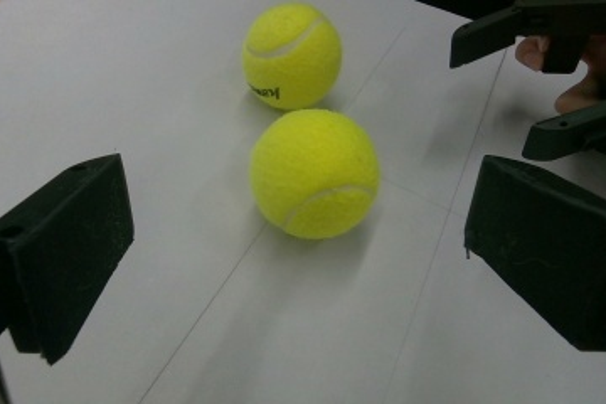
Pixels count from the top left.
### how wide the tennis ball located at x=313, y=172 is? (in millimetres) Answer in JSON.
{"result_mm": 61}

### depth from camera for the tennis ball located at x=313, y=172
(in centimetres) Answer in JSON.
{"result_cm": 16.0}

